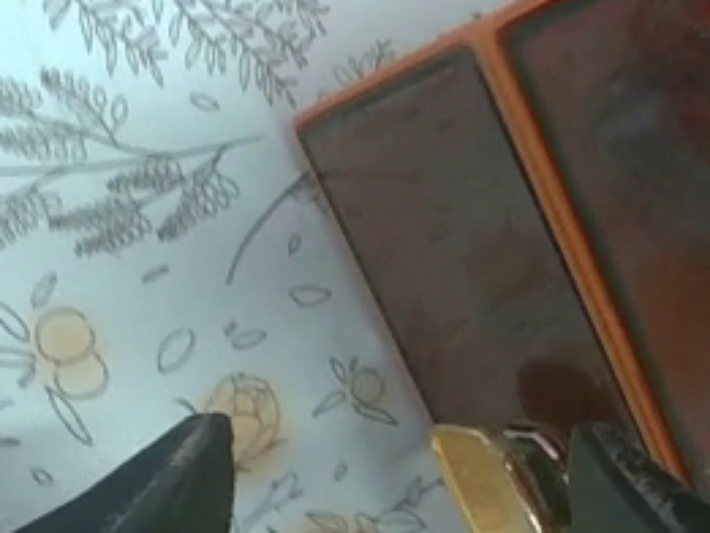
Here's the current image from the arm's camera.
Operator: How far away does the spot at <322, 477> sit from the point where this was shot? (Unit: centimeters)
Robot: 22.2 centimeters.
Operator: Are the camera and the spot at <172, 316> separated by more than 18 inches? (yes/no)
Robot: No.
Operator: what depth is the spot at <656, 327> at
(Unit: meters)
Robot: 0.149 meters.
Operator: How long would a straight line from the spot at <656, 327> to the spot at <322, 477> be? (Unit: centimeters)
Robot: 9.5 centimeters.
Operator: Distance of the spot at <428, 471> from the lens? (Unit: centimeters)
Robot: 23.3 centimeters.
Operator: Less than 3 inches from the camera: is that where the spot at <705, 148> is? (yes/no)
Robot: No.
